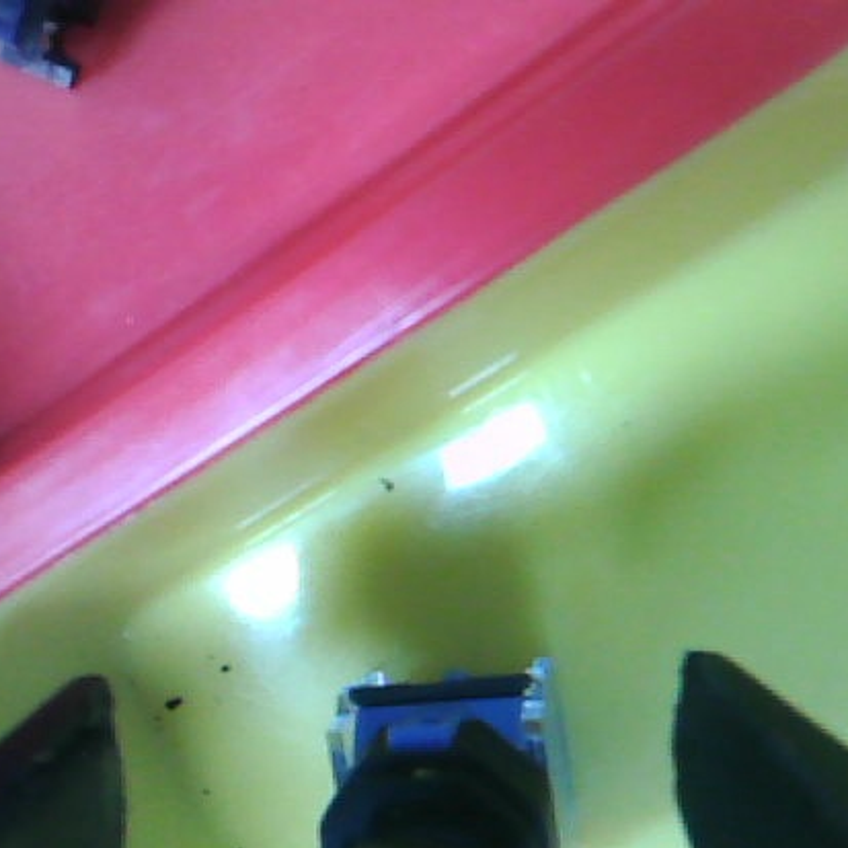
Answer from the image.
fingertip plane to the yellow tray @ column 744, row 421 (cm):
4
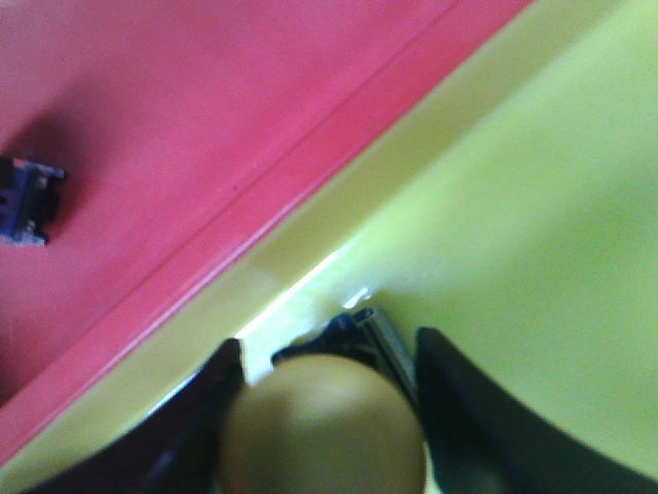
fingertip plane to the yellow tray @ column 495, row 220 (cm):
5
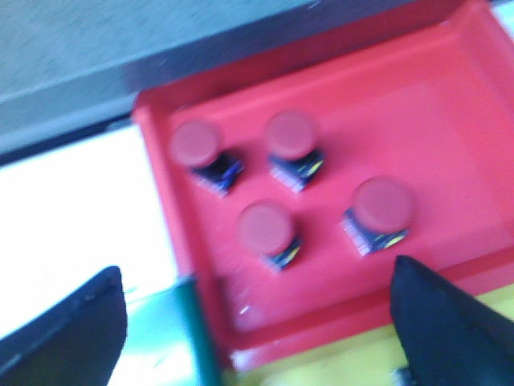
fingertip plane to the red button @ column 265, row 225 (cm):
13
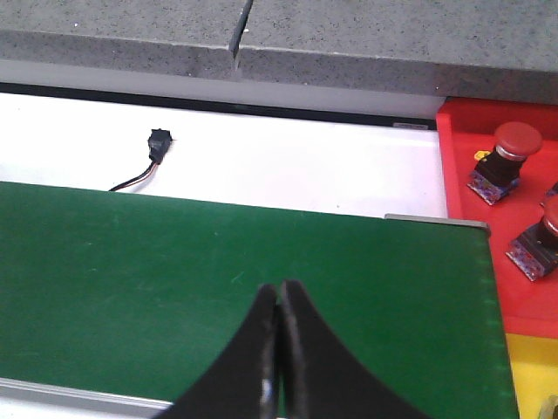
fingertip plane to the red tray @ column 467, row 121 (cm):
36
